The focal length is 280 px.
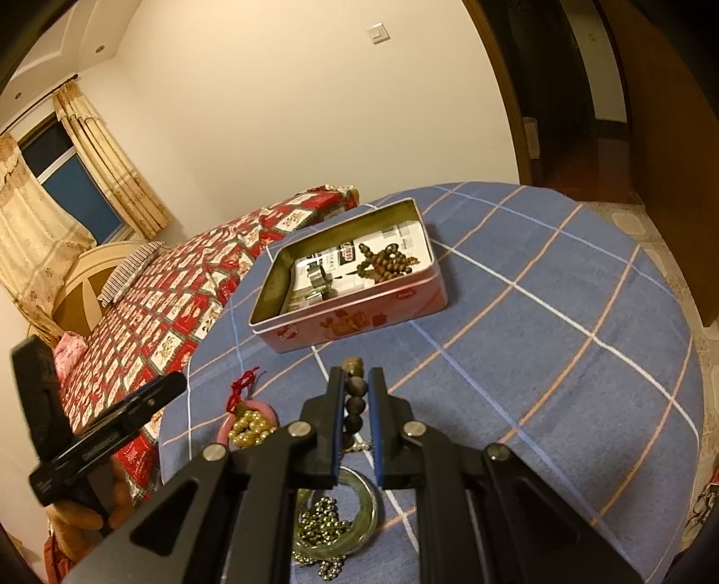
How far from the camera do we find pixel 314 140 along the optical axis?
4.578 ft

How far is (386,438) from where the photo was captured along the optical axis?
0.244 feet

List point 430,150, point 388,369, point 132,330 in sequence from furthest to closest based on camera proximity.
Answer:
1. point 430,150
2. point 132,330
3. point 388,369

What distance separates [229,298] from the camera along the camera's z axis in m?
0.43

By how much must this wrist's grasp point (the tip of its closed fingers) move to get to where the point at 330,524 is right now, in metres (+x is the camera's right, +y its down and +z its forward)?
(-0.015, 0.106, 0.008)

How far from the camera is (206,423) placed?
0.861ft

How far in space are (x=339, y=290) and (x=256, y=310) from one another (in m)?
0.10

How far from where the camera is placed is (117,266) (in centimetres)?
153.8

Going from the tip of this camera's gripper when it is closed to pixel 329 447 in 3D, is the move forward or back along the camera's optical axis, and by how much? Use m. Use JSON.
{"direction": "back", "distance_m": 0.056}

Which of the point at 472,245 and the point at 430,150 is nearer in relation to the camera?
the point at 472,245

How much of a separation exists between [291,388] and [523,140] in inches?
56.18

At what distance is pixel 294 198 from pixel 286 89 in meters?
1.04

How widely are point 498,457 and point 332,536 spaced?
0.14 m

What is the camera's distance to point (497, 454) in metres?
0.06

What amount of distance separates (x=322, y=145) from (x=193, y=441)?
1.60m

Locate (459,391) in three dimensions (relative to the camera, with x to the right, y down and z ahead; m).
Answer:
(0.078, 0.061, 0.181)

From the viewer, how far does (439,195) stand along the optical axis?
0.37m

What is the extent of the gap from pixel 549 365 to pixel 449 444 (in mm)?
142

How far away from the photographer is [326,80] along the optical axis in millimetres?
1065

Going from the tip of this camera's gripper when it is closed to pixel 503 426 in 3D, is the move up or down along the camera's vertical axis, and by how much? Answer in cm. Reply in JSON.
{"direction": "down", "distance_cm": 4.2}

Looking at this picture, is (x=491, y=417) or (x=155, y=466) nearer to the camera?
(x=491, y=417)

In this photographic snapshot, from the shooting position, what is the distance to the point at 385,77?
0.97 meters

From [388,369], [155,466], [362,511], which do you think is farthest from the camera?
[155,466]

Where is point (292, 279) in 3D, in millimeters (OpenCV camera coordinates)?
(-84, -38, 383)

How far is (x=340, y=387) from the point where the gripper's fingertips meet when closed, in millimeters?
27

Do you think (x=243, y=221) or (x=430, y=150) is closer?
(x=243, y=221)

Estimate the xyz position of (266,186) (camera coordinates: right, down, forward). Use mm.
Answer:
(-617, -879, 1808)
